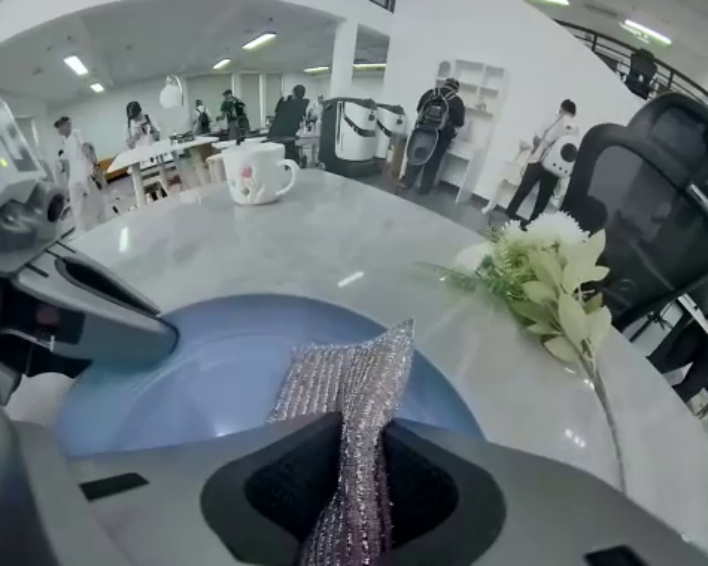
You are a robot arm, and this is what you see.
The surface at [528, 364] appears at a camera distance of 16.5 centimeters.
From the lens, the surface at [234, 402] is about 11.9 centimeters away.
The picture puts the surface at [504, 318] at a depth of 20.7 centimeters.
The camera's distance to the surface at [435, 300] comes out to 21.7 centimeters.
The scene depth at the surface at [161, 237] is 27.0 centimeters.
